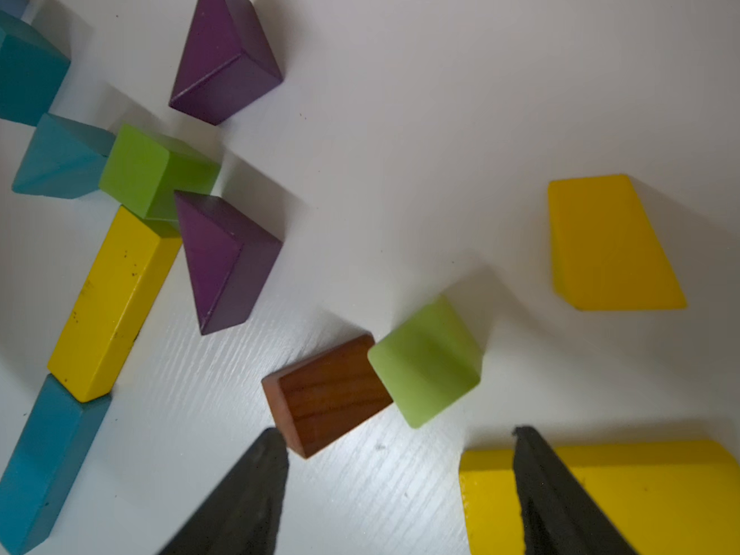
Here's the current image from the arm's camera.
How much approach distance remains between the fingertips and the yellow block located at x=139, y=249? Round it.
10 centimetres

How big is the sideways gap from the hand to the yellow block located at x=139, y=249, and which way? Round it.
Left: 12 centimetres

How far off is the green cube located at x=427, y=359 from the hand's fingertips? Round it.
4 centimetres

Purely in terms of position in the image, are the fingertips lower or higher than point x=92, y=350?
Lower

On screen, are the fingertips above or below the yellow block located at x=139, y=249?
Below

